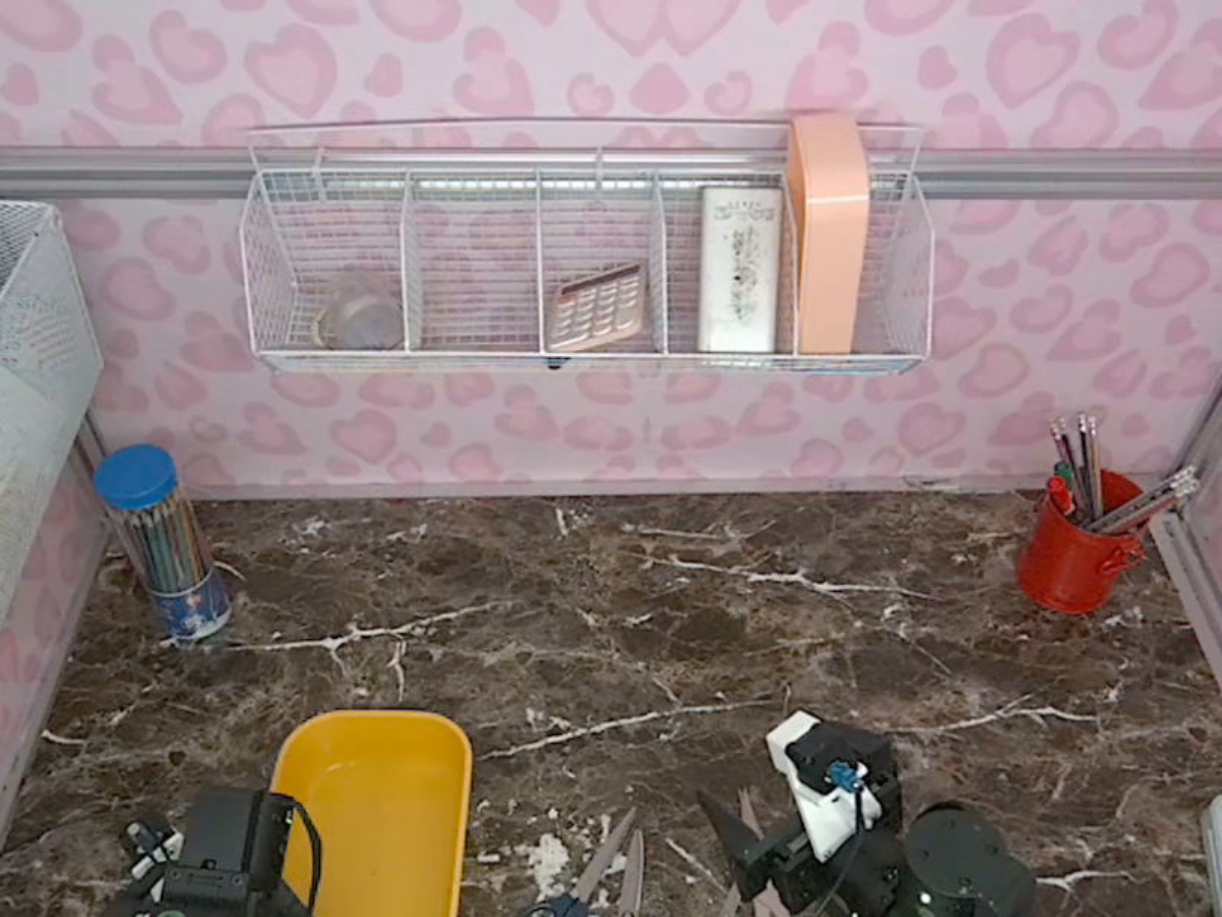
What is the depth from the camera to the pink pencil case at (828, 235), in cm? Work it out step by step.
Physical span ≈ 18.6 cm
Edge pixels: (828, 113), (828, 357)
Span in the image = 357 − 113 = 244 px
Focal length ≈ 1130 px
Depth = focal length × physical span / span in the image = 1130 × 18.6 / 244 = 86.1 cm
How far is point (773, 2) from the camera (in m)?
0.89
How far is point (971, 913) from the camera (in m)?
0.62
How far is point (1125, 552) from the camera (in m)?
1.05
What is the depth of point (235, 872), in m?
0.65
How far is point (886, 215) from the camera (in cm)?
98.1
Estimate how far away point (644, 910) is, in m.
0.93
